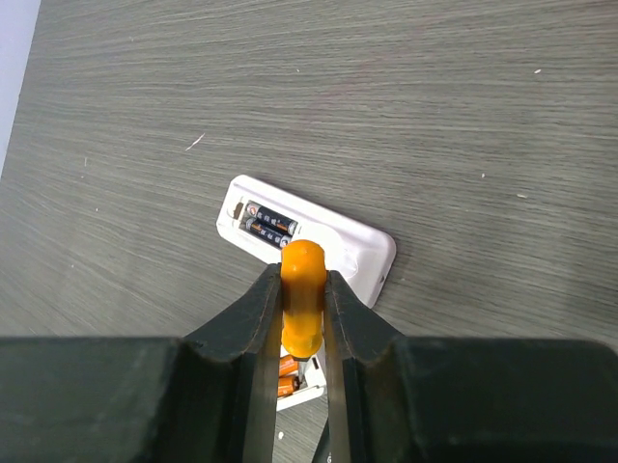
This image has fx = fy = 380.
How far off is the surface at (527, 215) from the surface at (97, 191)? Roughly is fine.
16 in
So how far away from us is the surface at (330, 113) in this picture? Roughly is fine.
10 in
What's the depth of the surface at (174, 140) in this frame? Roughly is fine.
14 in
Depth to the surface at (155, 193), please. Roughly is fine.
14 in
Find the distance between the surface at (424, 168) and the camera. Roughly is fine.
9 in
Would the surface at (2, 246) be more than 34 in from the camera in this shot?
no
